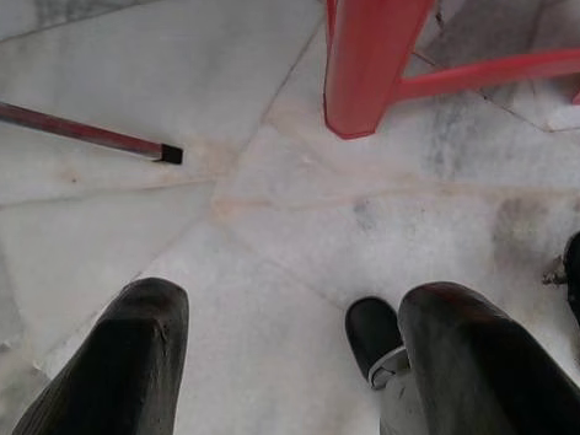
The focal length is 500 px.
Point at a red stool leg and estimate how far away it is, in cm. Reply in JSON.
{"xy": [382, 11], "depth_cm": 36.7}
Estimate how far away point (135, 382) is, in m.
0.07
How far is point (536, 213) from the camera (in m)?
0.62
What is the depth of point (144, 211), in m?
0.68
